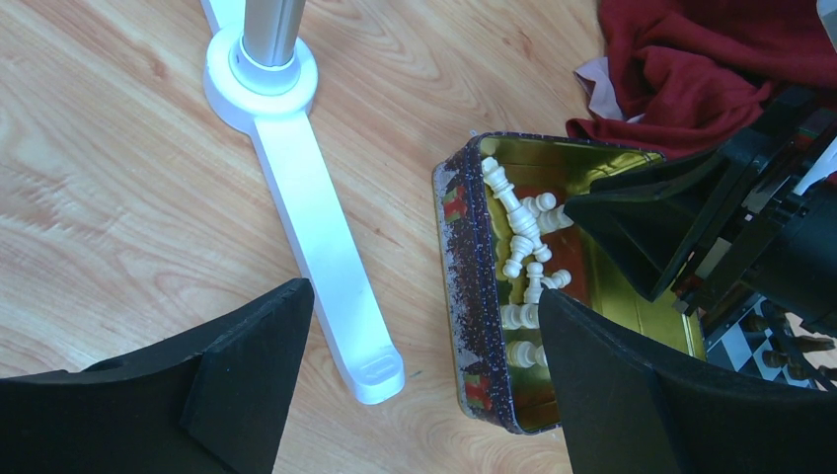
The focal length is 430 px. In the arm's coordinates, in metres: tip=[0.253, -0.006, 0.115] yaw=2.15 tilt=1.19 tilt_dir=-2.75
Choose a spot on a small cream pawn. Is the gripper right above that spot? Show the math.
Small cream pawn: pixel (521, 244)
Going straight down, the gripper lands at: (353, 315)
Error right in the image: about 0.112 m
Error up in the image: about 0.054 m
Image right, in the arm's axes = (cos(yaw), sin(yaw)) = (cos(2.15), sin(2.15)) = (-0.547, 0.837)
Image up, in the arm's axes = (-sin(yaw), cos(yaw)) = (-0.837, -0.547)
Move = error right * image right + error up * image up = 0.112 * (-0.547, 0.837) + 0.054 * (-0.837, -0.547) = (-0.106, 0.064) m
New position = tip + move = (0.253, -0.006) + (-0.106, 0.064) = (0.147, 0.058) m
Length of the move = sqrt((-0.106)^2 + 0.064^2) = 0.124 m
Lined up (within 0.02 m)? 0.124 >= 0.02, so no
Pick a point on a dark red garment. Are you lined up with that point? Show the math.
Dark red garment: pixel (705, 54)
Going straight down, the gripper lands at: (353, 315)
Error right in the image: about 0.251 m
Error up in the image: about 0.212 m
Image right, in the arm's axes = (cos(yaw), sin(yaw)) = (cos(2.15), sin(2.15)) = (-0.547, 0.837)
Image up, in the arm's axes = (-sin(yaw), cos(yaw)) = (-0.837, -0.547)
Move = error right * image right + error up * image up = 0.251 * (-0.547, 0.837) + 0.212 * (-0.837, -0.547) = (-0.315, 0.094) m
New position = tip + move = (0.253, -0.006) + (-0.315, 0.094) = (-0.062, 0.088) m
Length of the move = sqrt((-0.315)^2 + 0.094^2) = 0.329 m
Lined up (within 0.02 m)? 0.329 >= 0.02, so no
